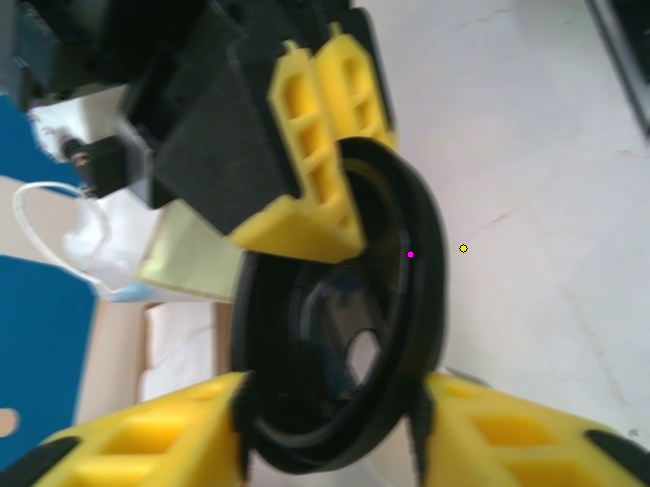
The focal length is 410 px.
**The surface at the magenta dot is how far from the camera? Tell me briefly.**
Looks like 8.5cm.

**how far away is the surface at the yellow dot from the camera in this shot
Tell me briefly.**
39.3cm, roughly.

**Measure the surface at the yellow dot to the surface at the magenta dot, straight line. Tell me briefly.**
roughly 33.0cm

